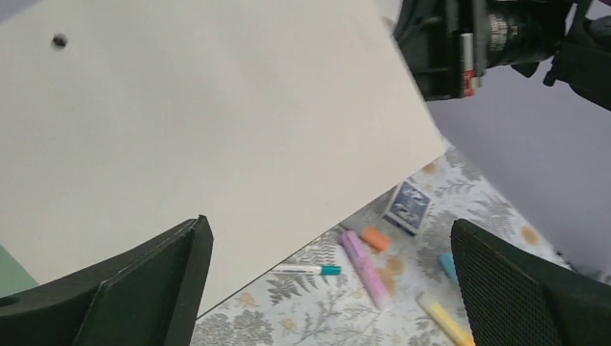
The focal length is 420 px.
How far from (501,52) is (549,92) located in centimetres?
49.7

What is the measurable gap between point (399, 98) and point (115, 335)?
27.4cm

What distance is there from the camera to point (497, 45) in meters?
0.331

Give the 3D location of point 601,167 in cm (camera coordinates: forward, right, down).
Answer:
(72.0, 54.6, -1.1)

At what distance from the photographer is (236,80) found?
0.289 meters

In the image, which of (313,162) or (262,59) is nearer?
(262,59)

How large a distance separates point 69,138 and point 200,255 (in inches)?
7.19

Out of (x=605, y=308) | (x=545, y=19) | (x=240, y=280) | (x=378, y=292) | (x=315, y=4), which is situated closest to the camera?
(x=605, y=308)

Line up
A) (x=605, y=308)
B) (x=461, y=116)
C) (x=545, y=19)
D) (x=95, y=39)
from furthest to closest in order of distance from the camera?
(x=461, y=116), (x=545, y=19), (x=95, y=39), (x=605, y=308)

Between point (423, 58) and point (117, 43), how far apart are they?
0.223 metres

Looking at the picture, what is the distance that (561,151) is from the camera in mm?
760

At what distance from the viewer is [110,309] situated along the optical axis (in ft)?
0.280

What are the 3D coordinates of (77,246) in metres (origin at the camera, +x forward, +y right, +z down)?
(0.282, -0.149, 0.048)

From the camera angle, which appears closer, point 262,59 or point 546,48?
point 262,59

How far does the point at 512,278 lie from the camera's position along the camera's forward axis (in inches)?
3.71

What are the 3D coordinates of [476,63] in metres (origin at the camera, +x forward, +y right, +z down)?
(0.314, 0.134, -0.086)

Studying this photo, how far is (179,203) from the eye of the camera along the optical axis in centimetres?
29.5

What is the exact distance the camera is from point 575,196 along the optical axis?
769 mm

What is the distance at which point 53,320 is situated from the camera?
0.069m

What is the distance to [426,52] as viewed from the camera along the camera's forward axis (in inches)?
12.86

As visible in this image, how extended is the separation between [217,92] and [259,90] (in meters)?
0.029

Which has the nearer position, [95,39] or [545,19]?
[95,39]

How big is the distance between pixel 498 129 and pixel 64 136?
790mm
